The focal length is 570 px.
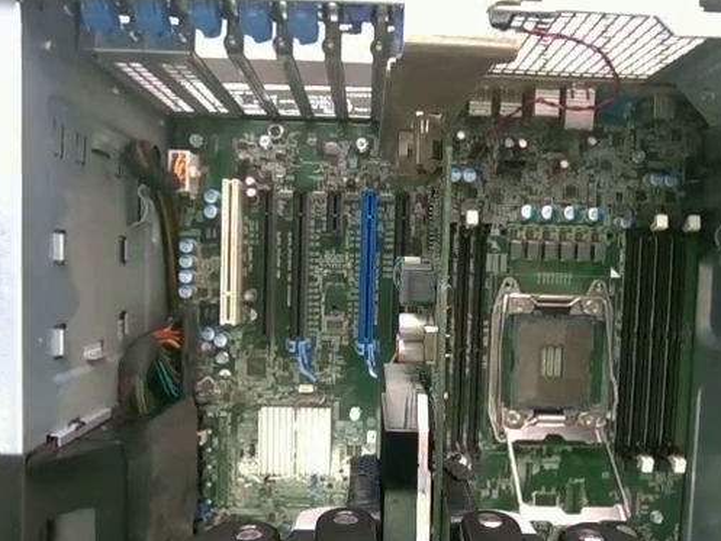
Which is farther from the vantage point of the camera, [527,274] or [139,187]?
[527,274]

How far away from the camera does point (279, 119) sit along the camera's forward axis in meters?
0.353

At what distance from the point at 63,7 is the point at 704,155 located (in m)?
0.351

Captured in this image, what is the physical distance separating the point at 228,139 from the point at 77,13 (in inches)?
4.70

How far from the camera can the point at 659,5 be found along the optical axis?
0.202 meters

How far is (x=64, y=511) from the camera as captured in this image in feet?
0.720

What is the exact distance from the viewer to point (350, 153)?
0.352 m

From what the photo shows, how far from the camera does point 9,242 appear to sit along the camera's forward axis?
8.19 inches

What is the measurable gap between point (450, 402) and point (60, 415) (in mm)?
214

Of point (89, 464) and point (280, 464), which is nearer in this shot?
point (89, 464)

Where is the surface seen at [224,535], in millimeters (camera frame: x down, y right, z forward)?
(45, -23, 95)

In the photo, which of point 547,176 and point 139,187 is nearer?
point 139,187

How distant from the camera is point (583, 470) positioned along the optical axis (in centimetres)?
35.0

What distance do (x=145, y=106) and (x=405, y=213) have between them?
15.7 centimetres

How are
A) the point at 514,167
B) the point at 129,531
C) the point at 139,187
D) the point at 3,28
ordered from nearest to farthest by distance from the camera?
the point at 3,28
the point at 129,531
the point at 139,187
the point at 514,167

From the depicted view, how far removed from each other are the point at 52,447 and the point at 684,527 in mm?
363

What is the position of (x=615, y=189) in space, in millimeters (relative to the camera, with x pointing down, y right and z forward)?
(-50, 158, 350)

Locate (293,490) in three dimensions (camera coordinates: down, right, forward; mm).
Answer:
(138, -42, 351)

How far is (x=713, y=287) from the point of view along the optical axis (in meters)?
0.340

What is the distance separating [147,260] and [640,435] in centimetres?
31.6

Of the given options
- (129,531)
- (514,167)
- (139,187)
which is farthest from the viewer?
(514,167)

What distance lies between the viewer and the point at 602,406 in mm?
348

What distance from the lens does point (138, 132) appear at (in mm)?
310
